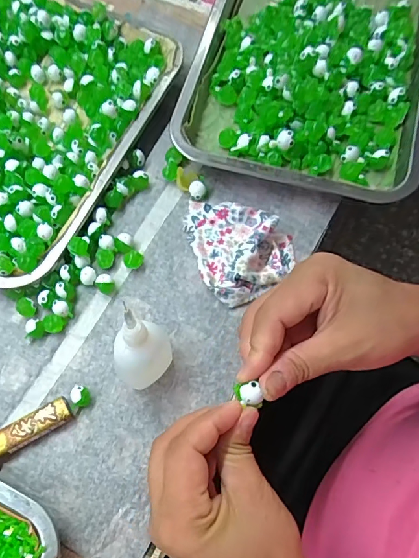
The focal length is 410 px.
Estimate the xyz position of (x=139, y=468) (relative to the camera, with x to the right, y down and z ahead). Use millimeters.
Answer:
(-51, 140, 277)

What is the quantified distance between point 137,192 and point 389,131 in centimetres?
22.5

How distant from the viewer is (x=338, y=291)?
0.25m

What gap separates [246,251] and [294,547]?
0.21m

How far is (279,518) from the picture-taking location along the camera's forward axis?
20.7 centimetres

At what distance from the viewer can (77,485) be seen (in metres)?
0.27

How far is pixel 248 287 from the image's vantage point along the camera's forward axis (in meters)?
0.34

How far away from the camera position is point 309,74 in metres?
0.42

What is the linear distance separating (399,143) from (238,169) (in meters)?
0.14

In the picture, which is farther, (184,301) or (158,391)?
(184,301)

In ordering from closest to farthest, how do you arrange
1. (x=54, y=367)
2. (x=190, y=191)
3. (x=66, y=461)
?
(x=66, y=461) → (x=54, y=367) → (x=190, y=191)

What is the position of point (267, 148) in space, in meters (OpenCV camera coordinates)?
(0.045, -0.105, 0.395)

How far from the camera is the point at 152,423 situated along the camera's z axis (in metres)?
0.29

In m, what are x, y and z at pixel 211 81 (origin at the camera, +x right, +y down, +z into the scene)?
(-0.003, -0.176, 0.432)

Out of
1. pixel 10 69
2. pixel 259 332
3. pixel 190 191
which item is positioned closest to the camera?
pixel 259 332

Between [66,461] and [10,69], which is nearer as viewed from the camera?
[66,461]

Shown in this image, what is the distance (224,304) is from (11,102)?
0.959 feet

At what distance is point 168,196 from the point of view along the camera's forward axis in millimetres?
391

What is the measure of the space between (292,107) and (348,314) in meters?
0.22

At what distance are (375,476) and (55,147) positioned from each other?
38.8 cm

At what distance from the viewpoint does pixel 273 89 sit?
0.41 metres

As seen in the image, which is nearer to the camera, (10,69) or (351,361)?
(351,361)

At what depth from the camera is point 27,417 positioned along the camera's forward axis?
278 mm
